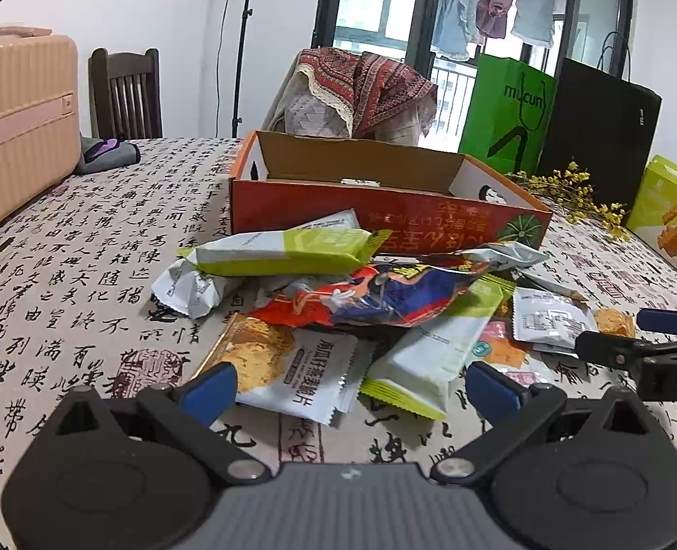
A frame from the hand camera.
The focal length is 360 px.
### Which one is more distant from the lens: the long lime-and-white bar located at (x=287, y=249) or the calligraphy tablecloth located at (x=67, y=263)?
The calligraphy tablecloth

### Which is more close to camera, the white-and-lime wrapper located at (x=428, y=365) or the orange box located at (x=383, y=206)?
The white-and-lime wrapper

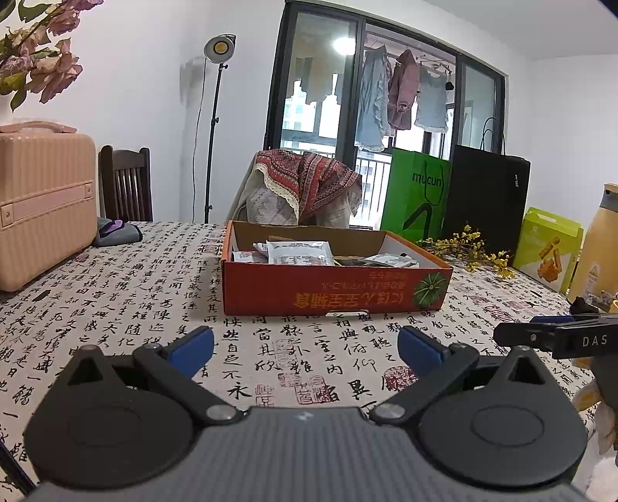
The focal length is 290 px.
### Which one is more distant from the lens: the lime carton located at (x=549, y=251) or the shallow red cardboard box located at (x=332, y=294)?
The lime carton

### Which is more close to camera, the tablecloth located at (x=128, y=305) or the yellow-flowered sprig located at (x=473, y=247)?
The tablecloth

